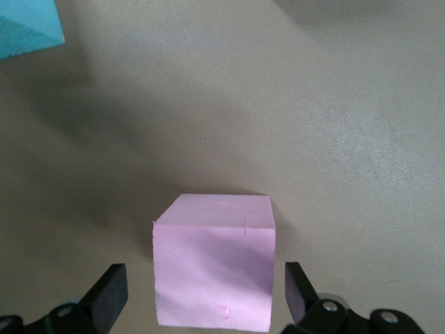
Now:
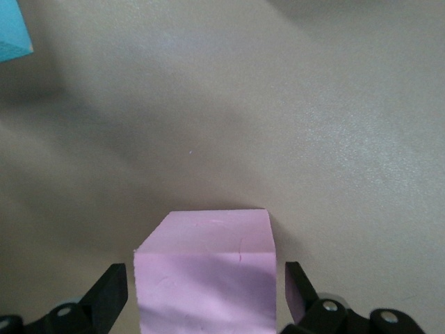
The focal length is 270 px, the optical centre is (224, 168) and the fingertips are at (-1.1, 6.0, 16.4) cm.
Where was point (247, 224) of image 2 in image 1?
[251, 206]
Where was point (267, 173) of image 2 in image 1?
[270, 163]
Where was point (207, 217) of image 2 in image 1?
[215, 199]
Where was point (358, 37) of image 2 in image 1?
[359, 45]
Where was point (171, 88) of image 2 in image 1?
[188, 82]
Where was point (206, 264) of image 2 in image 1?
[215, 236]
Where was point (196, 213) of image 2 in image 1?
[205, 196]
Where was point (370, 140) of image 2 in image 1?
[365, 138]
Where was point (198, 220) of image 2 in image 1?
[207, 201]
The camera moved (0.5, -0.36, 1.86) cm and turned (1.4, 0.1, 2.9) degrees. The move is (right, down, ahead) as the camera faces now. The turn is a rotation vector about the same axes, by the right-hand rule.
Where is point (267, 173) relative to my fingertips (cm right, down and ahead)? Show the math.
Same point in image 1: (270, 163)
Lens distortion: small
With the camera's turn undone = (270, 163) rotated by (-1.4, -0.1, -2.9) degrees = (269, 167)
Disparity in y = 167 − 173 = -6 px, too small to triangulate
Estimated depth ≈ 16.8 cm
Right of the camera = (x − centre x) × depth / focal length = (267 − 224) × 16.8 / 270 = 2.7 cm
Down from the camera = (y − centre y) × depth / focal length = (173 − 168) × 16.8 / 270 = 0.3 cm
From the fingertips = (right, down, depth) − fingertips = (2.7, 0.3, 16.8) − (-1.1, 6.0, 16.4) = (3.8, -5.7, 0.4) cm
If I closed now, would that point be between the fingertips? no
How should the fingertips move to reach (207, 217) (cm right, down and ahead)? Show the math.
Same point in image 1: (215, 199)
Lens distortion: small
With the camera's turn undone = (215, 199) rotated by (-1.4, -0.1, -2.9) degrees = (216, 206)
Disparity in y = 206 − 217 = -11 px
Pixels from centre = 206 − 168 = 38 px
Depth = (focal length × move down − pixels from centre × move ahead) / disparity = (270 × (-0.36) − 38 × 1.86) / (-11) = (-97.2 − 70.68) / (-11) = -167.88 / (-11) = 15.3 cm
Right of the camera = (x − centre x) × depth / focal length = (207 − 224) × 15.3 / 270 = -1.0 cm
Down from the camera = (y − centre y) × depth / focal length = (217 − 168) × 15.3 / 270 = 2.8 cm
From the fingertips = (right, down, depth) − fingertips = (-1.0, 2.8, 15.3) − (-1.1, 6.0, 16.4) = (0.1, -3.2, -1.1) cm
If I closed now, would that point be between the fingertips? no
